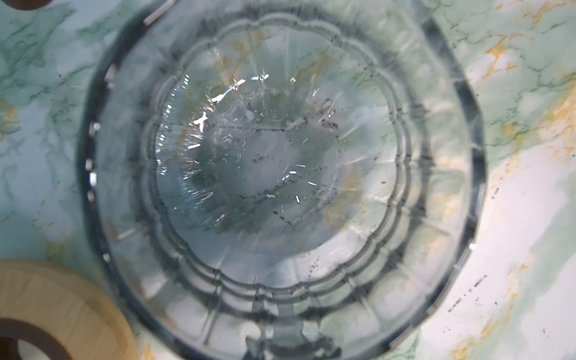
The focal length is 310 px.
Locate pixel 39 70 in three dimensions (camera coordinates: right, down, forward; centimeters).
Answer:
(-11.2, -4.6, 14.3)

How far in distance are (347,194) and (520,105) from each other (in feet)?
0.319

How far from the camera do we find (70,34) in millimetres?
142

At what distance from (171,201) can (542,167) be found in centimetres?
19.1

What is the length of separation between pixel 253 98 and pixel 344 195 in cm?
6.3

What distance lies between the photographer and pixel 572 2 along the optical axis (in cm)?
15.4

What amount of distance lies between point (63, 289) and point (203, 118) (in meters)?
0.091

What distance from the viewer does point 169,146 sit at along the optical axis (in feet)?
0.488

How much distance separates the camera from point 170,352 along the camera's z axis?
161 millimetres

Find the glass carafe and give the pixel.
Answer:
(279, 164)

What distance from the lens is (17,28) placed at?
141 millimetres

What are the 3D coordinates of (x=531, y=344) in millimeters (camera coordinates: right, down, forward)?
(139, 88, 173)

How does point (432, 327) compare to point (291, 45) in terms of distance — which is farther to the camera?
point (432, 327)

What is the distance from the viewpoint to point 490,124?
0.158 metres

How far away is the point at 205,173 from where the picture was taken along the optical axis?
151 millimetres

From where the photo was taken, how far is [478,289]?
0.548 ft

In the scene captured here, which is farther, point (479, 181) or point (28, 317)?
point (479, 181)
